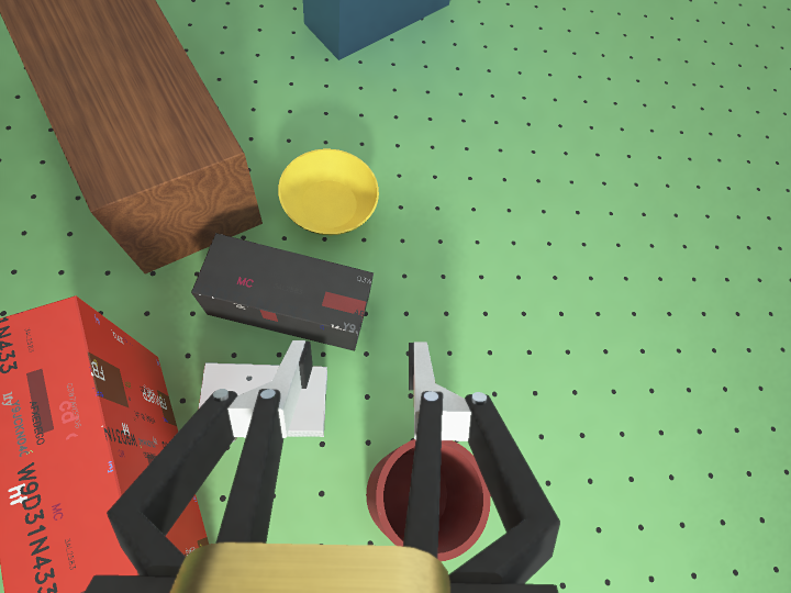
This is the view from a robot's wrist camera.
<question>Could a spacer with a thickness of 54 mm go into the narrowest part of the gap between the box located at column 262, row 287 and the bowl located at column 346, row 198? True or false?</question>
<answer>false</answer>
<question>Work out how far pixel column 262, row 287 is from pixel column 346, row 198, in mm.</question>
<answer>134</answer>
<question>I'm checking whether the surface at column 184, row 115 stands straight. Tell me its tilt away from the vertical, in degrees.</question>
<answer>90</answer>
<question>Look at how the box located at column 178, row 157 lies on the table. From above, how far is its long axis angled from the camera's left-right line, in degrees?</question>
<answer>59</answer>
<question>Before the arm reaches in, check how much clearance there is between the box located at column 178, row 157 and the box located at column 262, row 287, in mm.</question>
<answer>20</answer>
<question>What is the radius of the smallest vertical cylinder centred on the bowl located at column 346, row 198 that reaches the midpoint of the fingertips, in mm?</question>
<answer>196</answer>
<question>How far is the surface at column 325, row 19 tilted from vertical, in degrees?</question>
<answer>0</answer>
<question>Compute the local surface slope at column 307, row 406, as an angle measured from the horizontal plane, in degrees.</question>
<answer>0</answer>
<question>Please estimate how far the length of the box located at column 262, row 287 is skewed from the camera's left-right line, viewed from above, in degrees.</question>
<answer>12</answer>
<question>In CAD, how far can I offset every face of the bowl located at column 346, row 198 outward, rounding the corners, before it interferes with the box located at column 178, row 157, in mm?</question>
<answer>19</answer>
